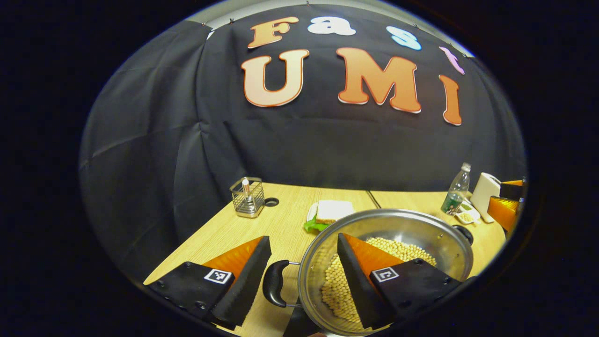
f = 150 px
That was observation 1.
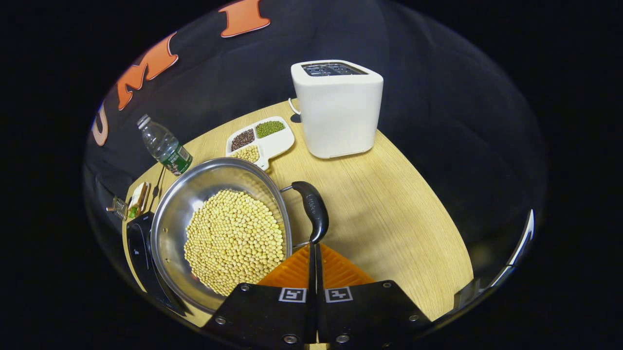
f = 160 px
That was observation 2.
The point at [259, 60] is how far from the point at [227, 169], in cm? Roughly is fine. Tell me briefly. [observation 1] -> Just about 62 centimeters.
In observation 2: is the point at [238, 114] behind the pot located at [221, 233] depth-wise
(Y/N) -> Y.
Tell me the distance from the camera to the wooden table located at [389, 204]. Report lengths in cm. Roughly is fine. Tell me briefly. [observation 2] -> About 19 centimeters.
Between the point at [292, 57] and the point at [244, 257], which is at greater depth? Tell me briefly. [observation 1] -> the point at [292, 57]
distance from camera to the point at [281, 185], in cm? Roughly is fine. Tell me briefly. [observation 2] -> 24 centimeters or so.
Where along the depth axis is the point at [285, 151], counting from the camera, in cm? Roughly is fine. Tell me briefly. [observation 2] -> 29 centimeters or so.
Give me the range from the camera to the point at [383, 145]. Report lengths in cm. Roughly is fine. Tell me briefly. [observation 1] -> About 49 centimeters from the camera.
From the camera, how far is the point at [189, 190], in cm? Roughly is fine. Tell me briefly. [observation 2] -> 22 centimeters from the camera.
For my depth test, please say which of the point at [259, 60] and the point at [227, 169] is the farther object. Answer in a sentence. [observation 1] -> The point at [227, 169] is farther.
